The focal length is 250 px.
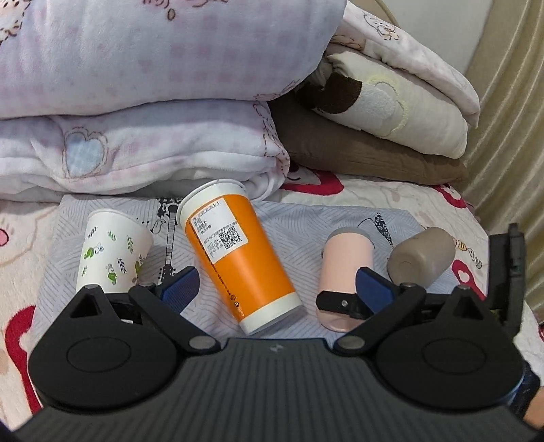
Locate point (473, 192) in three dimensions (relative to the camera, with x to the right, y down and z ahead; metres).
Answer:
(0.915, -0.087, 0.908)

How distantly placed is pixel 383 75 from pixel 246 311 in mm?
442

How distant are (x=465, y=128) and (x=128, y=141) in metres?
0.756

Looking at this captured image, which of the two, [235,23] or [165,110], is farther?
[165,110]

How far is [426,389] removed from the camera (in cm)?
3.8

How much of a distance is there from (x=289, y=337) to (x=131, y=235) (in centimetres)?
18.1

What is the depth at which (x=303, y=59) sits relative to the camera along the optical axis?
0.253 meters

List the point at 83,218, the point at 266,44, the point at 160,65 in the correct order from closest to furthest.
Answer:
the point at 160,65
the point at 266,44
the point at 83,218

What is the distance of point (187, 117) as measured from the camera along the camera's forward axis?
265mm

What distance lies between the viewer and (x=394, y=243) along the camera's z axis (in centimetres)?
38.9

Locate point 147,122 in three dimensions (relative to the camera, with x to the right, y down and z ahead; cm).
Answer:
(-14.5, -10.1, 25.1)

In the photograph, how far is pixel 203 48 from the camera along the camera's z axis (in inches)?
7.79

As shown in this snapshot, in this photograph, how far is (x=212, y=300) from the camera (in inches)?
9.17

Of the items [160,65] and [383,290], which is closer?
[383,290]

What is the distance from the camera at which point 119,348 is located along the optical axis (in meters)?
0.051

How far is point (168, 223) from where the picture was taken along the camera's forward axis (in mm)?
283

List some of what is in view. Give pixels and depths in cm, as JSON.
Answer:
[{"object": "leaf-print paper cup", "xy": [114, 250], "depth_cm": 18.4}, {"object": "orange cup", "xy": [238, 255], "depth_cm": 21.0}, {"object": "grey striped cloth", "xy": [299, 221], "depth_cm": 35.5}, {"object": "folded blanket", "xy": [142, 99], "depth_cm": 23.0}, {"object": "tan cup", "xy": [422, 258], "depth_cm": 27.9}, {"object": "pink cup", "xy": [345, 269], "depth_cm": 24.9}]

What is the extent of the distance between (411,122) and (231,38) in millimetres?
411
